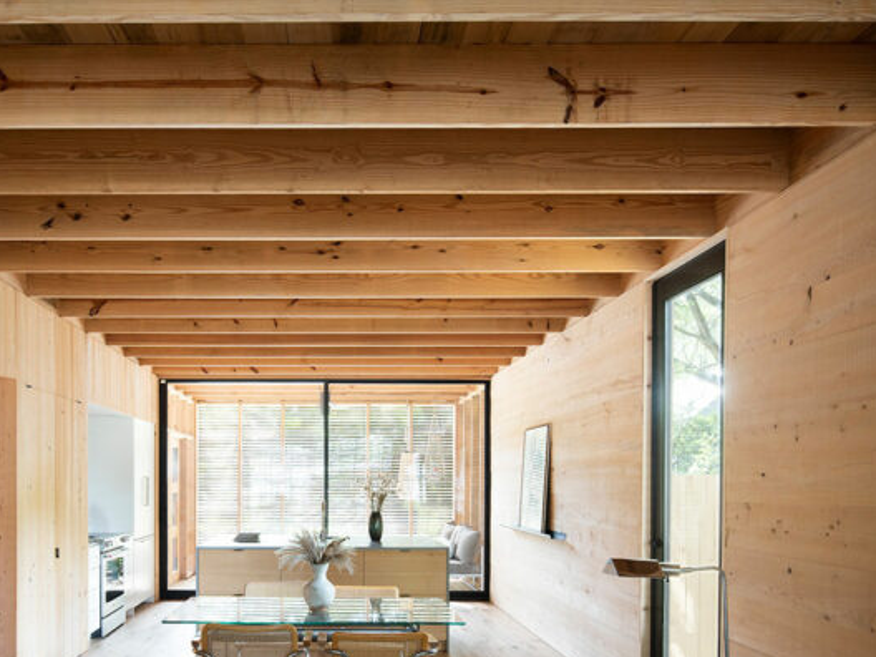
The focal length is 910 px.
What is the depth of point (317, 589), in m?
4.910
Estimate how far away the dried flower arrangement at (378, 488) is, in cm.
741.8
